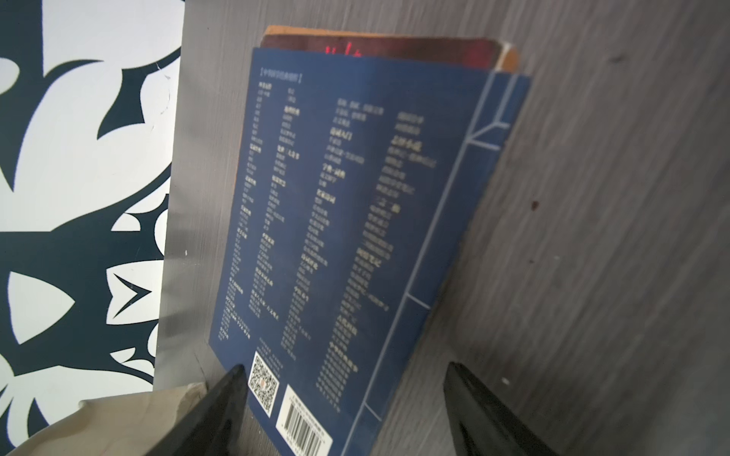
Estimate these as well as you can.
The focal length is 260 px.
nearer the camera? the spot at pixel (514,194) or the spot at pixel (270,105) The spot at pixel (514,194).
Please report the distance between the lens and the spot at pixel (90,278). 40.2 centimeters.
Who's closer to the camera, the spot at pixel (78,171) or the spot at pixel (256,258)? The spot at pixel (256,258).
